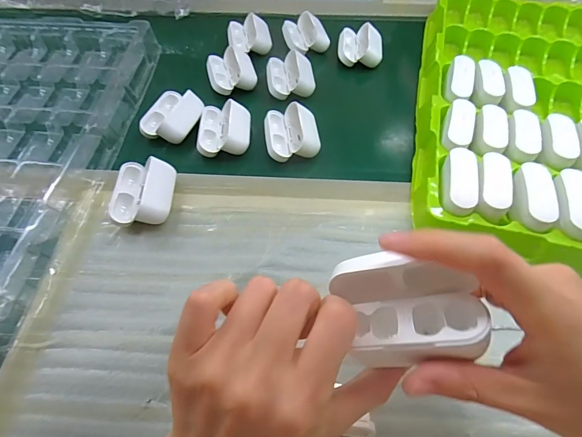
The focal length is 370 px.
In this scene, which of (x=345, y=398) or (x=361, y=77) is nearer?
(x=345, y=398)

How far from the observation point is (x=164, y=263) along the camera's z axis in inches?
12.17

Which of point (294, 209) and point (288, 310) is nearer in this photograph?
point (288, 310)

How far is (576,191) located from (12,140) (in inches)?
20.82

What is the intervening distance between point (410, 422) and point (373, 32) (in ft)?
1.414

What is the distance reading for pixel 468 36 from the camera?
456mm

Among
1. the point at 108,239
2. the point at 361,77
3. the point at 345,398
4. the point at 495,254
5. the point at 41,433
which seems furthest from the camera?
the point at 361,77

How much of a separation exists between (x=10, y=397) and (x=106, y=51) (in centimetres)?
38.7

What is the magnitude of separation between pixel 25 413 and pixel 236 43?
439 millimetres

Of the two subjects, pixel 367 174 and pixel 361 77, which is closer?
pixel 367 174

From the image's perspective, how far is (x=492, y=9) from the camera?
491 mm

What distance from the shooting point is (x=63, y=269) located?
306 millimetres

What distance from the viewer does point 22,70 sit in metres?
0.447

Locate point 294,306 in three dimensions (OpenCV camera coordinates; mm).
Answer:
(1, 36, 151)

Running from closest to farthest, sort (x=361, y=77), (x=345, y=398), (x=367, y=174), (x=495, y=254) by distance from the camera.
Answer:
(x=495, y=254) < (x=345, y=398) < (x=367, y=174) < (x=361, y=77)

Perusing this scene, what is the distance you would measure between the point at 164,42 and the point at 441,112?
0.466 metres

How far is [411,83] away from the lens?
44.2 cm

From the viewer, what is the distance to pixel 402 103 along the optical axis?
0.427m

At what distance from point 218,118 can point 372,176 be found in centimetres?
18.0

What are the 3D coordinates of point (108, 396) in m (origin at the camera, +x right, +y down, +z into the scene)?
(-0.126, 0.122, 0.252)

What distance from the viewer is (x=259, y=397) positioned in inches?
5.42

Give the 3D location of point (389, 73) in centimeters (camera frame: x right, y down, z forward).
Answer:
(12.5, -18.4, 46.5)

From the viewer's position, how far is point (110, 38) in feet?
1.479
